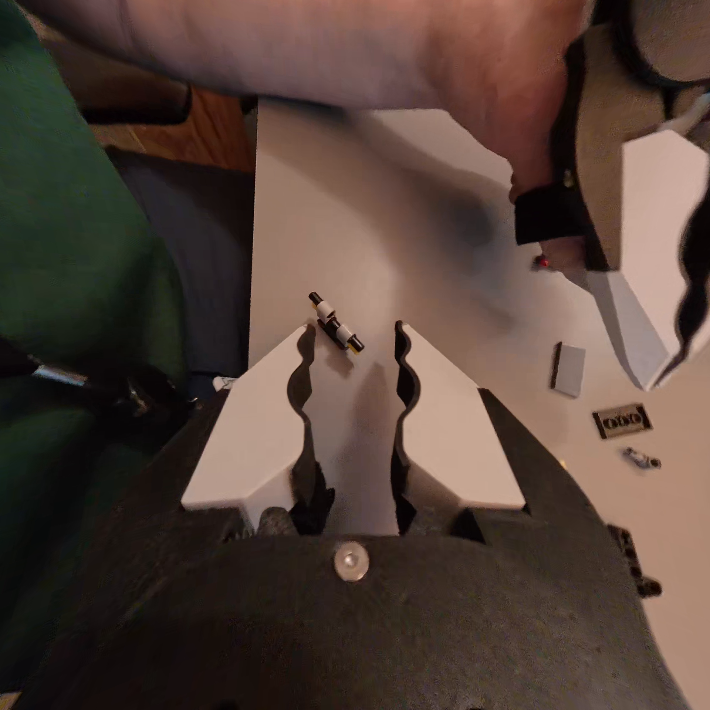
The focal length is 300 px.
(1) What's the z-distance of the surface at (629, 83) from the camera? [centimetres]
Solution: Approx. 8.9 cm.
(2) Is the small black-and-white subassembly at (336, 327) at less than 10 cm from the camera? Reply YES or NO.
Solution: NO.
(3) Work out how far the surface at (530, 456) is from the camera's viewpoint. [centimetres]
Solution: Approx. 7.2 cm.
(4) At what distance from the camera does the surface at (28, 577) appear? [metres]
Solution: Approx. 0.109 m.
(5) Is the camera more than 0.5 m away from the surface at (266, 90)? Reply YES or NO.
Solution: NO.
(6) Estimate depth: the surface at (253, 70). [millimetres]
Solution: Approx. 195 mm.
